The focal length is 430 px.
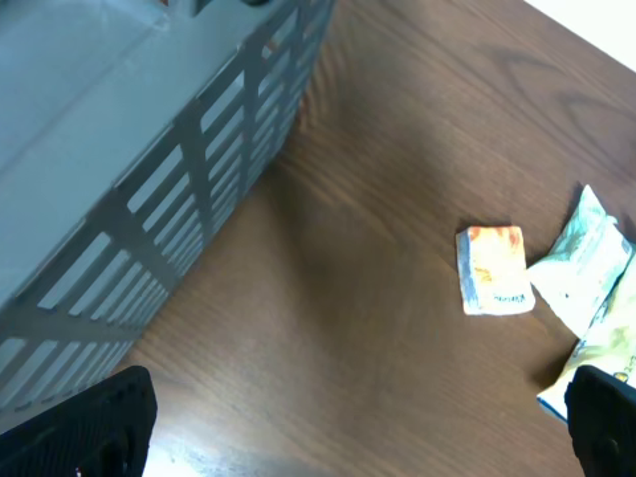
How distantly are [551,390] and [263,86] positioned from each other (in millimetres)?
308

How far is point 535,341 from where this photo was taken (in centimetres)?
36.6

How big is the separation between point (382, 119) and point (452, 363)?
0.763 ft

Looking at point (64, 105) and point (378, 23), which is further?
point (378, 23)

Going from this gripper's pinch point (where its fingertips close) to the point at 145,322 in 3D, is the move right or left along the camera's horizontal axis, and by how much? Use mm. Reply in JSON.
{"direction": "left", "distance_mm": 125}

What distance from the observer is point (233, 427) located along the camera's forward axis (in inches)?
12.61

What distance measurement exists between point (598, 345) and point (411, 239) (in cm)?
18.5

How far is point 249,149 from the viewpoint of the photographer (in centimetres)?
24.3

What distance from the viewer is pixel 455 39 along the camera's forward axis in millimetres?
451

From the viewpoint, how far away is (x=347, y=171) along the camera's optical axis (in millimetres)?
390

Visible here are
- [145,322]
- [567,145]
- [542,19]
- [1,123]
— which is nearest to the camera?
[145,322]

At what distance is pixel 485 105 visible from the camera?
1.417 feet

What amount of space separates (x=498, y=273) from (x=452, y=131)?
0.15m

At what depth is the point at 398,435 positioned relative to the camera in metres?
0.33

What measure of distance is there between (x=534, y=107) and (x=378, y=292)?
0.27m

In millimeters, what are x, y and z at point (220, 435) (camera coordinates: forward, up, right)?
(318, -143, -70)

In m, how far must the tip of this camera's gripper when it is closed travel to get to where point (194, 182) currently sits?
0.12

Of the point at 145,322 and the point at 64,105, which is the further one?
the point at 64,105

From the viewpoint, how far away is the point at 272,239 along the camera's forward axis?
0.36m

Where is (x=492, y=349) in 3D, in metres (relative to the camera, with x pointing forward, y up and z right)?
(0.359, -0.096, 0.151)

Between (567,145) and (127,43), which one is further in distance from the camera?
(567,145)

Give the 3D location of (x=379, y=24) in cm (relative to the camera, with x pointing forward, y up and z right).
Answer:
(44.3, 22.3, 6.5)

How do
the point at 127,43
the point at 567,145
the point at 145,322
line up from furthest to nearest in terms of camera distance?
the point at 567,145 > the point at 127,43 > the point at 145,322

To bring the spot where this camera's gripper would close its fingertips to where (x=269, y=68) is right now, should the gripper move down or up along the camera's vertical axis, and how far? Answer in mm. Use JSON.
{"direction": "up", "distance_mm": 105}

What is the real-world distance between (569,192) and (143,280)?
0.40 meters

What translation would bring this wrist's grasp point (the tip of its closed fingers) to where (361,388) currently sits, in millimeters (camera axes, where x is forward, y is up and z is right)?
(243, -85, 27)

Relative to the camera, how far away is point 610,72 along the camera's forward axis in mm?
469
